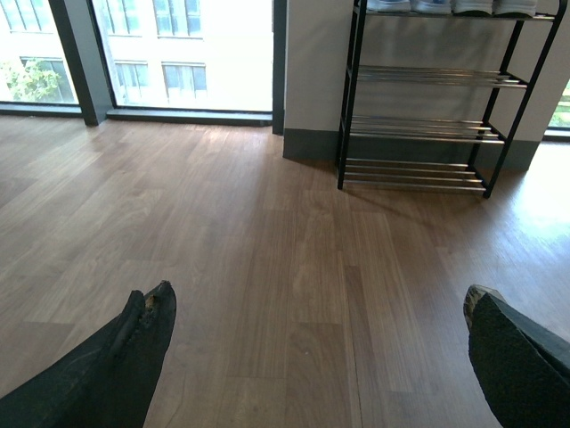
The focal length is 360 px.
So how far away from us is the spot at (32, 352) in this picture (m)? 0.618m
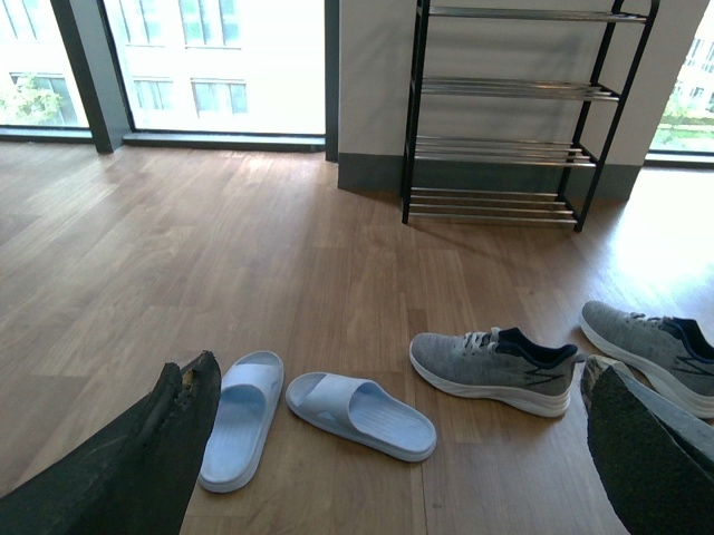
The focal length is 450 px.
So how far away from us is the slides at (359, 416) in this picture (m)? 0.661m
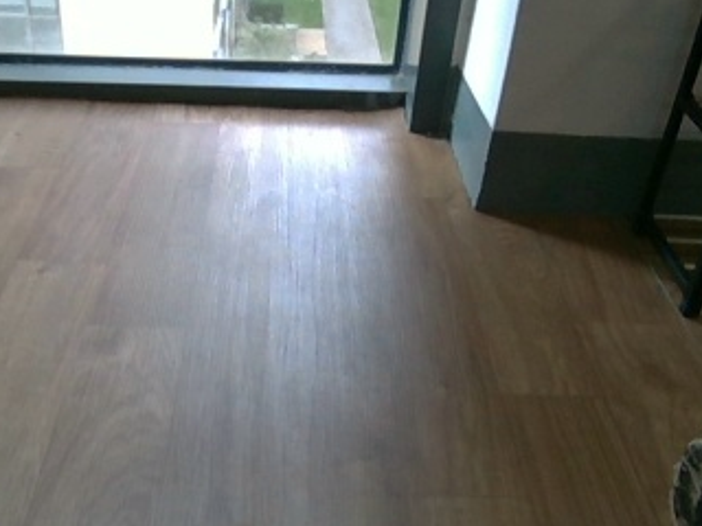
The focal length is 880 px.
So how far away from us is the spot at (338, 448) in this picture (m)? 0.756m
